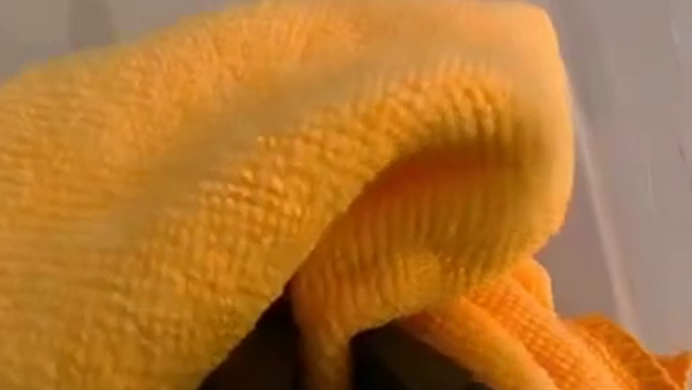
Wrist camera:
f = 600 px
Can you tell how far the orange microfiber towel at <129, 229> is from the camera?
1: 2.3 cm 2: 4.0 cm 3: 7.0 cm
3
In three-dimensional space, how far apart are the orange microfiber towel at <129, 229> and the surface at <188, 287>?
1.1 cm
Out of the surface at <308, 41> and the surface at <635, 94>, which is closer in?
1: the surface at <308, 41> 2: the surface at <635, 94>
1
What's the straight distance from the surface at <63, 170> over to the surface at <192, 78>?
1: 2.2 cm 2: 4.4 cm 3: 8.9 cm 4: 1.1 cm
1
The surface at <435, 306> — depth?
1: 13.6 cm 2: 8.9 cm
2
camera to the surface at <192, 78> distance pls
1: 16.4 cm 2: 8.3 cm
2
